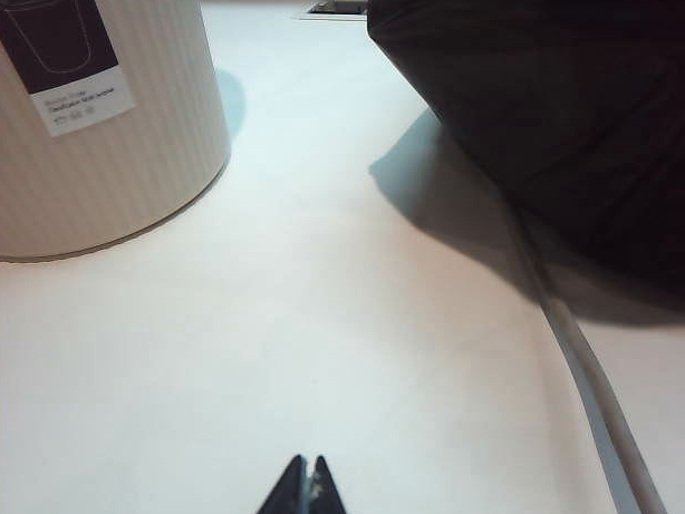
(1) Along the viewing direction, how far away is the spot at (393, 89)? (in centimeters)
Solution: 42.6 centimeters.
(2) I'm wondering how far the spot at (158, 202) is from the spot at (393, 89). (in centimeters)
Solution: 22.1 centimeters.
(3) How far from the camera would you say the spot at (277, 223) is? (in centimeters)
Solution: 30.5 centimeters.
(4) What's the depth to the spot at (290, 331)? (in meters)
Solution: 0.241 meters.
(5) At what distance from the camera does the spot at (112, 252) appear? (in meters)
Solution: 0.303 meters.
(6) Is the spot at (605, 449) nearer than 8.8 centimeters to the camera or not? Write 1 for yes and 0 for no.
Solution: 0
